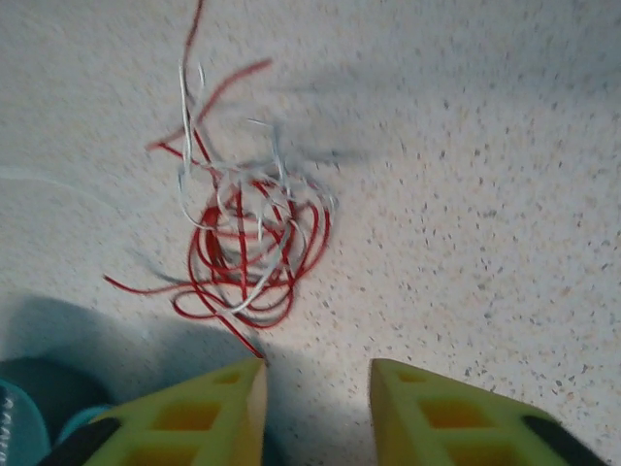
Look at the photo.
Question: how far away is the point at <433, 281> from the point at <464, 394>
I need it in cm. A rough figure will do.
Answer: 17

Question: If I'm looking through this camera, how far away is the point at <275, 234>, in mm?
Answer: 279

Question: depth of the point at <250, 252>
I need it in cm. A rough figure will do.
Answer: 29

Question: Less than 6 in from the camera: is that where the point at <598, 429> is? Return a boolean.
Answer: False

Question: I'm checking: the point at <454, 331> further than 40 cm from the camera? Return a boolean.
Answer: False

